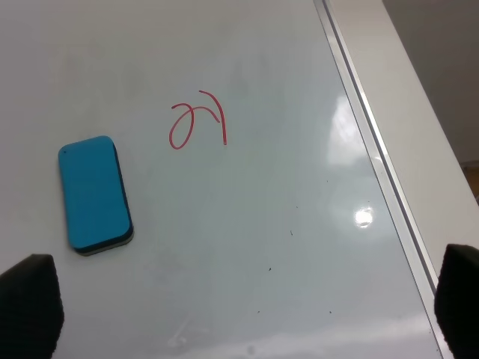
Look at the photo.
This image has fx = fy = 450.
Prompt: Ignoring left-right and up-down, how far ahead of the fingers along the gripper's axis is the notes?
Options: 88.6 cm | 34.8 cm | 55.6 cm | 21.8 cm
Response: 34.8 cm

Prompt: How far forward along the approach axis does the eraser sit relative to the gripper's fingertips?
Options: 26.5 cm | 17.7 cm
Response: 26.5 cm

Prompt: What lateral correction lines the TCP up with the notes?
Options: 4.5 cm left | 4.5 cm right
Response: 4.5 cm left

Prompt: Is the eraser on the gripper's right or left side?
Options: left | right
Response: left

